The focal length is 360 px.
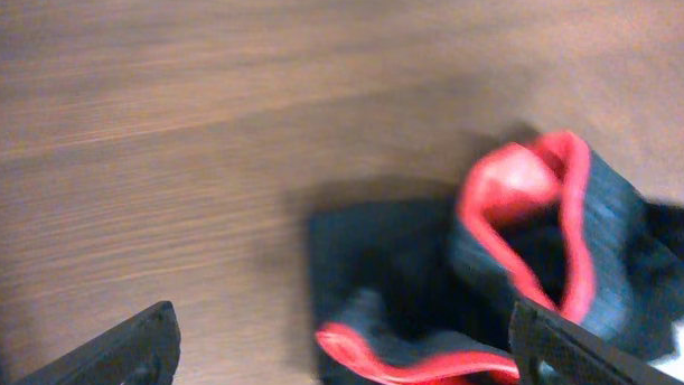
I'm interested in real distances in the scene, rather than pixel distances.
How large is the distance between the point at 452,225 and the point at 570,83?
0.564 feet

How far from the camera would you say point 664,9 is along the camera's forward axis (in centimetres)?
33.4

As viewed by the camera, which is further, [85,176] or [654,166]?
[654,166]

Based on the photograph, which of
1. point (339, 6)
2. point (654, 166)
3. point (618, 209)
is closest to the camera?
point (618, 209)

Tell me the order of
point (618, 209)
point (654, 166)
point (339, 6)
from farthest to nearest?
point (654, 166), point (339, 6), point (618, 209)

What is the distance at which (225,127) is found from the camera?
27.5 cm

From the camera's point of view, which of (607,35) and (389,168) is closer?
(389,168)

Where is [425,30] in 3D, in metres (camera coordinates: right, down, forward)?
(0.070, -0.135, 0.300)

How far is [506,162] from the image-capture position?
260 mm

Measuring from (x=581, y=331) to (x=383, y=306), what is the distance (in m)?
0.184

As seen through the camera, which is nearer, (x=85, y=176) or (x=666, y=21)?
(x=85, y=176)

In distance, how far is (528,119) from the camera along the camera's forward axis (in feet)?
1.009

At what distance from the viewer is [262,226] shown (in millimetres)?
273

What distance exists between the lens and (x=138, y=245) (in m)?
0.261

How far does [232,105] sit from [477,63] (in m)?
0.205

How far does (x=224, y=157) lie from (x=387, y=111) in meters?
0.132

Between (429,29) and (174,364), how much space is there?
0.978ft

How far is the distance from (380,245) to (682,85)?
0.326 m

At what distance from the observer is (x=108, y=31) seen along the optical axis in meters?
0.268

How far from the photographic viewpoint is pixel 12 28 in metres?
0.260

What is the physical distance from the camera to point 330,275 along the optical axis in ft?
0.890

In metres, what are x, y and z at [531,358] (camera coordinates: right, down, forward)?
(0.045, 0.039, 0.084)

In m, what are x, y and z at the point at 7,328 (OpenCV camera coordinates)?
(-0.226, 0.092, 0.248)
